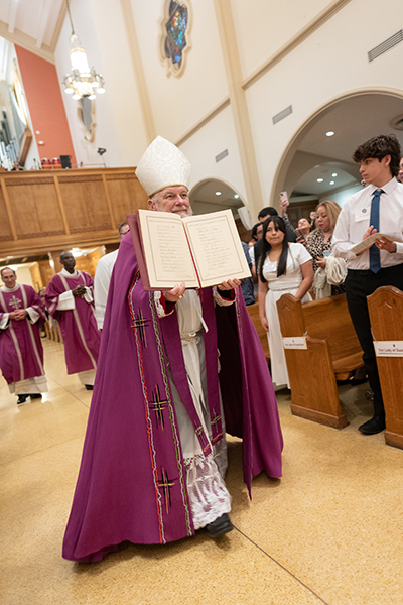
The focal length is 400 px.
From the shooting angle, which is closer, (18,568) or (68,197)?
(18,568)

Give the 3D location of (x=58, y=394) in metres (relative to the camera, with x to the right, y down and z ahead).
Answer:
(-1.85, 1.20, 5.23)

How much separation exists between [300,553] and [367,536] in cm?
27

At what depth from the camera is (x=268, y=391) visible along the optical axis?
83.5 inches

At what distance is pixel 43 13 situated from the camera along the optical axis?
43.7ft

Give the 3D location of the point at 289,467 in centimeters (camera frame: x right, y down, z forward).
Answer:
(49, 91, 223)

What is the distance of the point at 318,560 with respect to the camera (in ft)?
4.93

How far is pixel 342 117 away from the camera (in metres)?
8.35

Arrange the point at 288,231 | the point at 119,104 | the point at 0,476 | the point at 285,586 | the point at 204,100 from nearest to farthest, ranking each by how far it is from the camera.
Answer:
1. the point at 285,586
2. the point at 0,476
3. the point at 288,231
4. the point at 204,100
5. the point at 119,104

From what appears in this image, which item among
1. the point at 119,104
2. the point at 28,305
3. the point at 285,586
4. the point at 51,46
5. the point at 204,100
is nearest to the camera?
the point at 285,586

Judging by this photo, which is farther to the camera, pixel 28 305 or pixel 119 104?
pixel 119 104

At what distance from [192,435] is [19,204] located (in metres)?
9.39

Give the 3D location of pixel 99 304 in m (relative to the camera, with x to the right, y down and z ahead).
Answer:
(-0.74, 0.01, 2.93)

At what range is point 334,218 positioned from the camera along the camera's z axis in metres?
3.74

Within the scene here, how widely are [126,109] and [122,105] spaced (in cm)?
15

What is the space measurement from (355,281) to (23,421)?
3593mm

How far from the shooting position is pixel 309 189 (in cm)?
1565

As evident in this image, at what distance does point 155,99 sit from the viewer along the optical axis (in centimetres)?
1084

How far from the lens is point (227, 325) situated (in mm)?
2178

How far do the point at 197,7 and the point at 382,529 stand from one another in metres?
9.88

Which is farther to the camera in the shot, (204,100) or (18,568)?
(204,100)

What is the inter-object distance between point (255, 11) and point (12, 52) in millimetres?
12718

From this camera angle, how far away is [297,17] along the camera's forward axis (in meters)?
6.32
